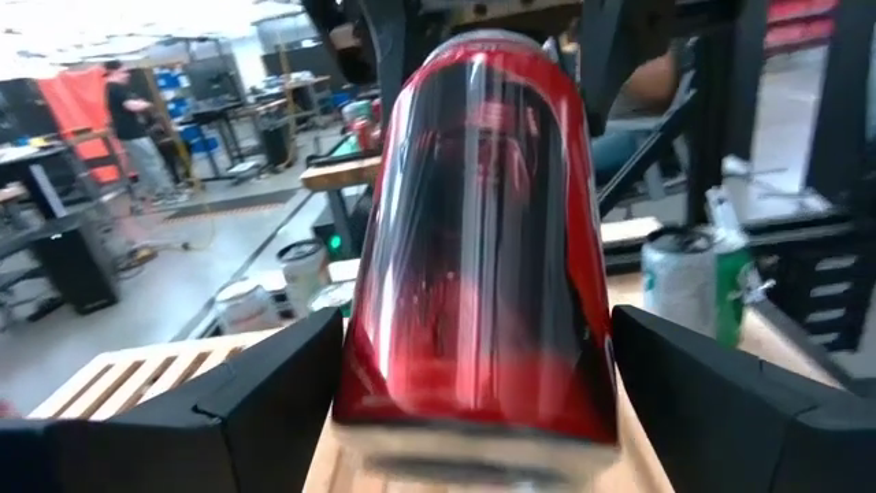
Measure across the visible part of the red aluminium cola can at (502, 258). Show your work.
True span ≈ 5.5 cm
Edges: (362, 258), (601, 258)
Span in pixels = 601 − 362 = 239 px
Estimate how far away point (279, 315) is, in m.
0.611
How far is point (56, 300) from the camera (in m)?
3.047
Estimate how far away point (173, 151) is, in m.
4.504
